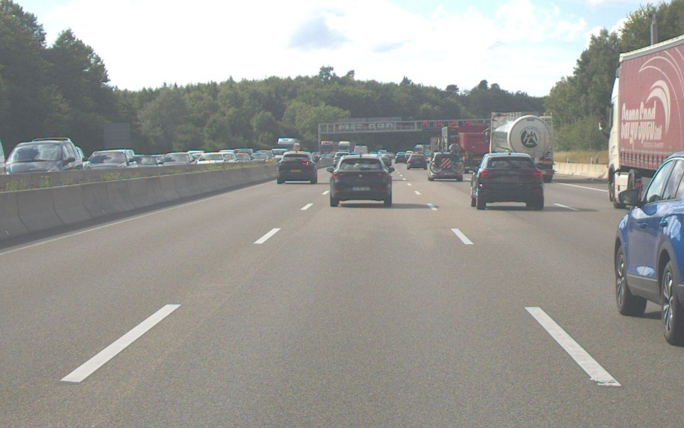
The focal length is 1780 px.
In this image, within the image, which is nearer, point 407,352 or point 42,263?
point 407,352

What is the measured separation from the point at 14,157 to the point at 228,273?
21973 mm

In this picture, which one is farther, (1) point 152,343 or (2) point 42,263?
(2) point 42,263

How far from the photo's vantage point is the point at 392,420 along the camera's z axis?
10181mm

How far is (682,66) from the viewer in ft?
129

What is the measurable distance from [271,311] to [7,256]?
9130 millimetres

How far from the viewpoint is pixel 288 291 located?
63.4 ft

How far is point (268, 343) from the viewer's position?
46.7ft

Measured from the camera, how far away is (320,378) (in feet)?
39.1

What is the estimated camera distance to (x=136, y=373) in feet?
40.4

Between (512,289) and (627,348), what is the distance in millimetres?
5641

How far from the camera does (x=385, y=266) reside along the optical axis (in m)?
23.6

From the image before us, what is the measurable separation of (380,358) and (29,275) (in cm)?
938

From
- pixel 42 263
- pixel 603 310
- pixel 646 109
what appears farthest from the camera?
pixel 646 109

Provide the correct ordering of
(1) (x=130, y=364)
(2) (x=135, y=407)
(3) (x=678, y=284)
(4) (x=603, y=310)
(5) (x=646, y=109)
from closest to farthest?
(2) (x=135, y=407) < (1) (x=130, y=364) < (3) (x=678, y=284) < (4) (x=603, y=310) < (5) (x=646, y=109)

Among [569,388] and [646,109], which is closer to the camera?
[569,388]

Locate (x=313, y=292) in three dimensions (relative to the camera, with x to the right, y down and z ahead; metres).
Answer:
(-0.31, 0.83, 19.14)

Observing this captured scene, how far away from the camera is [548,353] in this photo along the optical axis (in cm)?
1347

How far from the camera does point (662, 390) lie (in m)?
11.4

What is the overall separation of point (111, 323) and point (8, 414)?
213 inches

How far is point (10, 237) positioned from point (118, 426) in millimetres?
19736

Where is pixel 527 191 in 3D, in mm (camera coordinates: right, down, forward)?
(4722, -567, 45302)

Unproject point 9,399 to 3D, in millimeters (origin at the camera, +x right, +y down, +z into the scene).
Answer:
(-2047, 1131, 11081)
